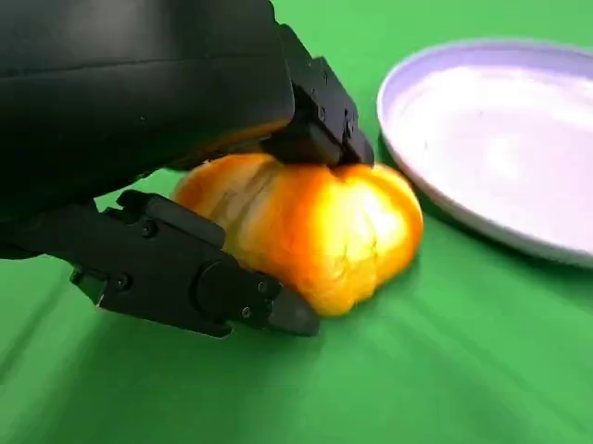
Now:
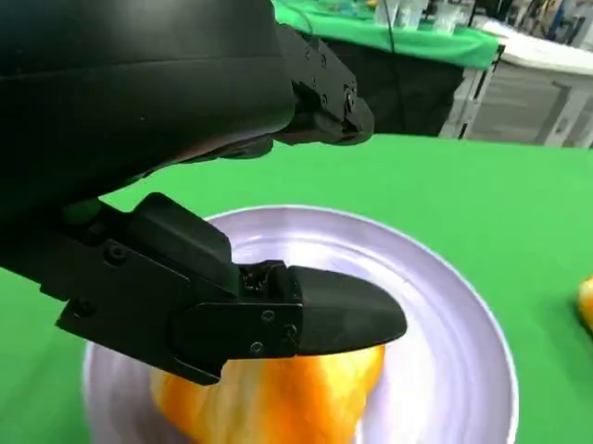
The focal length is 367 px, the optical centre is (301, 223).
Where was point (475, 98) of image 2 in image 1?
out of view
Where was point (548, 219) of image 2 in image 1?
out of view
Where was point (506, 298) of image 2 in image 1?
out of view
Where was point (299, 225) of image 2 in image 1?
[530, 63]
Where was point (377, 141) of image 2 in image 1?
out of view
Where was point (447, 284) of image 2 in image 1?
out of view
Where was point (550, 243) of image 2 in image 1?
out of view
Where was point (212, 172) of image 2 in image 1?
[420, 24]
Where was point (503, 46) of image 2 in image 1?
out of view
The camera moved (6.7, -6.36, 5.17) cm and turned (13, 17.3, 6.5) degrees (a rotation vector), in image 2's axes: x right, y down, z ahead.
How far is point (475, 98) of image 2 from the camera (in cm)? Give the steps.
Match in image 1: out of view, so can't triangulate
Depth by eye ≈ 94.5 cm
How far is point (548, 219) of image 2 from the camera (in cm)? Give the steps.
Match in image 1: out of view, so can't triangulate
Depth by eye ≈ 34.0 cm
